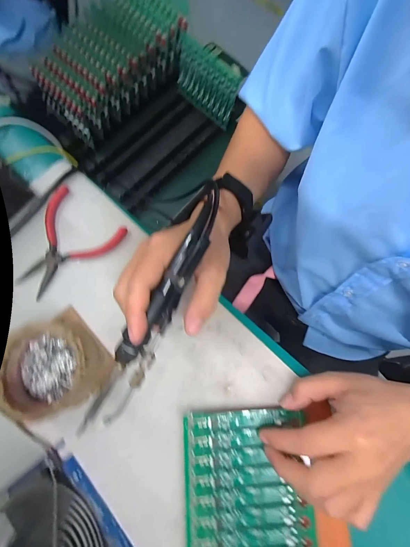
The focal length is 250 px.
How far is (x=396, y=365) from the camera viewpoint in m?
0.29

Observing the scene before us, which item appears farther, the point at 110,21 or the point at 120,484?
the point at 110,21

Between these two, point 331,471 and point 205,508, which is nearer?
point 331,471

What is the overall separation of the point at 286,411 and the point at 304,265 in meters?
0.18

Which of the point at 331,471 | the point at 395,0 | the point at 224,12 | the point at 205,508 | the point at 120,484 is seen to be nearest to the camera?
the point at 395,0

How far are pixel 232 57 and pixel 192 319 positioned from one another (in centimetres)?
163.7

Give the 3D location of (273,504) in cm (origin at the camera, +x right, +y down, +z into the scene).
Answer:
(6.5, 21.7, 23.8)

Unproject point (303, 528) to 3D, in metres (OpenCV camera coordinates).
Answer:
(0.091, 0.236, 0.234)

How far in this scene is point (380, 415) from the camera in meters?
0.21

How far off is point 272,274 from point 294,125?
0.765 ft

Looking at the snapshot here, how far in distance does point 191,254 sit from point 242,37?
1578 millimetres

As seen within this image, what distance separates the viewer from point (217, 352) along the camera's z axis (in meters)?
0.27

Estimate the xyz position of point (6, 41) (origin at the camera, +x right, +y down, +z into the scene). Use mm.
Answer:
(-452, -527, 576)

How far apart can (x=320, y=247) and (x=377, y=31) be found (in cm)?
19.2

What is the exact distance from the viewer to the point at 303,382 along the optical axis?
0.840 ft

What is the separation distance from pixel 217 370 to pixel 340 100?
0.891 feet

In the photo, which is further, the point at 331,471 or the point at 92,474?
the point at 92,474

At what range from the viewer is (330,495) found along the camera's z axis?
19.7 cm

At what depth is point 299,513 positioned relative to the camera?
0.24m

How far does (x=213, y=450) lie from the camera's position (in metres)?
0.24

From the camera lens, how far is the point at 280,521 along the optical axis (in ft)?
0.77

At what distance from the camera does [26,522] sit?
0.764 ft

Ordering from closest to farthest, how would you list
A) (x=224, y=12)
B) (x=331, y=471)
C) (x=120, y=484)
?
(x=331, y=471)
(x=120, y=484)
(x=224, y=12)
